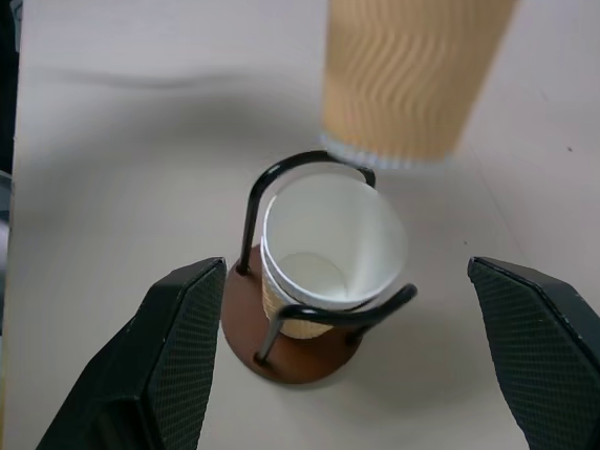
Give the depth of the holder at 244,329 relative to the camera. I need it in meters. 0.279m.
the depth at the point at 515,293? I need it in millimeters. 83mm.
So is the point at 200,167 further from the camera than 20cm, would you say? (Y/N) Y.
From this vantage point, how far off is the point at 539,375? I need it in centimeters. 7.4cm.
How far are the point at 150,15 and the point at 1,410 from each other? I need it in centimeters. 36.1cm.
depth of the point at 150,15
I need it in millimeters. 410mm.
